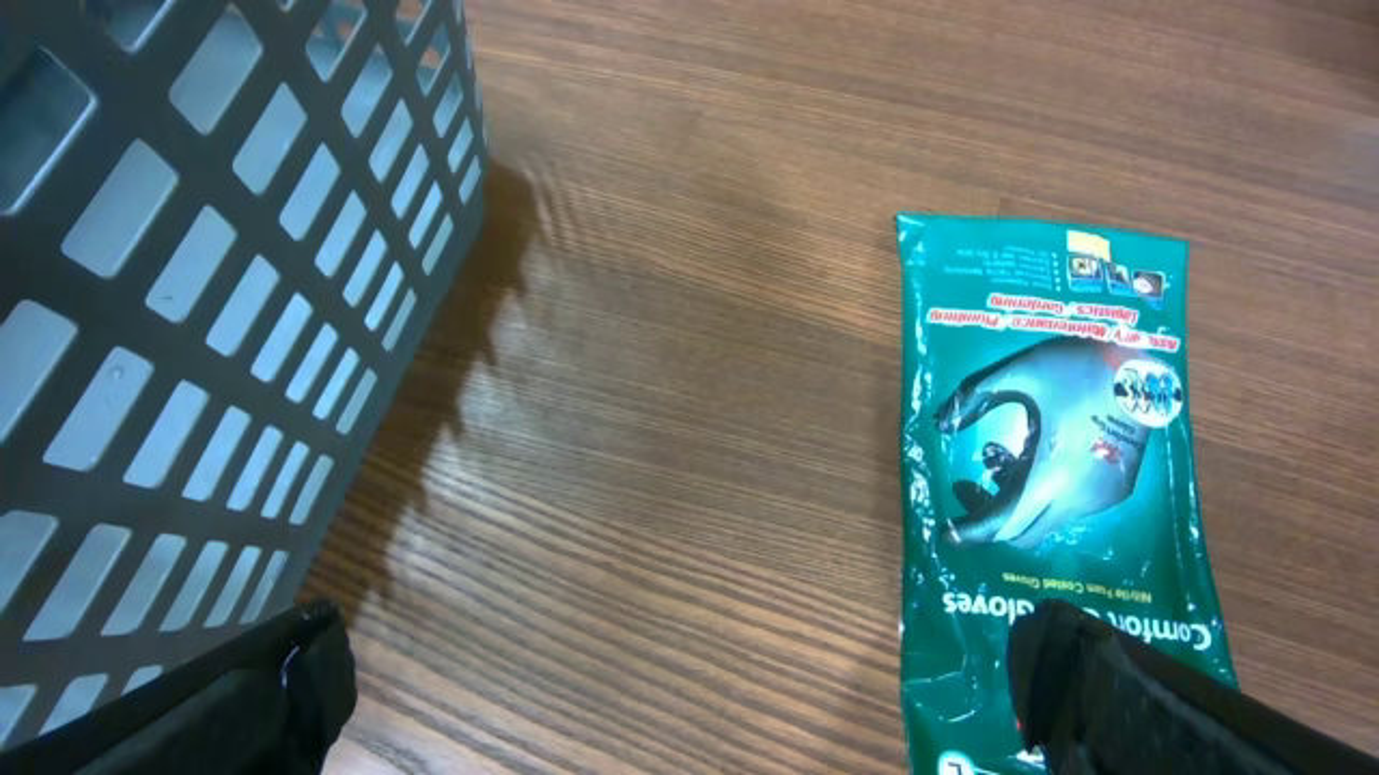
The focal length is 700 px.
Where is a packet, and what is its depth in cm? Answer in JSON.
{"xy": [1046, 433], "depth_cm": 30.4}
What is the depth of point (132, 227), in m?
0.141
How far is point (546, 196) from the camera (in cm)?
36.1
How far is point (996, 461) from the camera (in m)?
0.301
